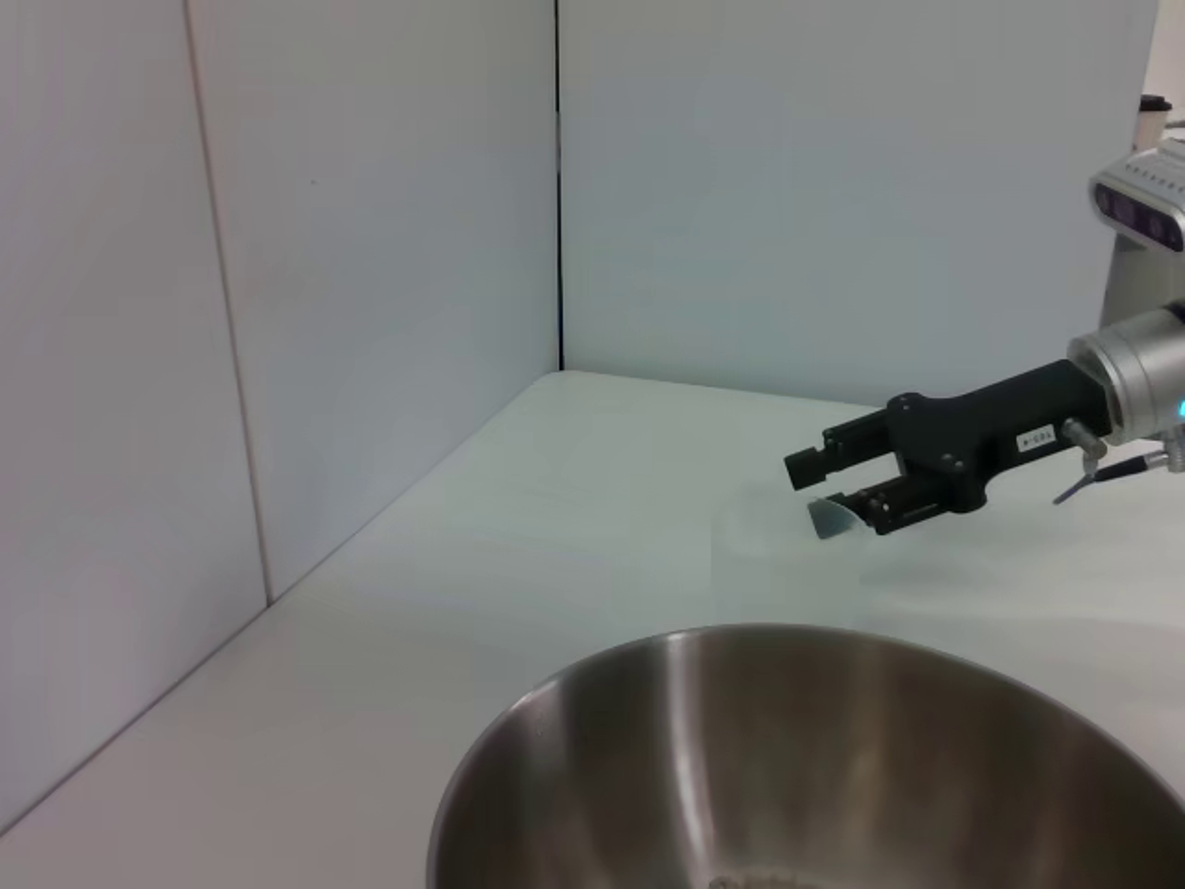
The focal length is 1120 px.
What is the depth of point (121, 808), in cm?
45.9
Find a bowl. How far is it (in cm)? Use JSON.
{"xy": [726, 758], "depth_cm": 40.4}
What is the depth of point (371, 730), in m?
0.502
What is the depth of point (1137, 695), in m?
0.516
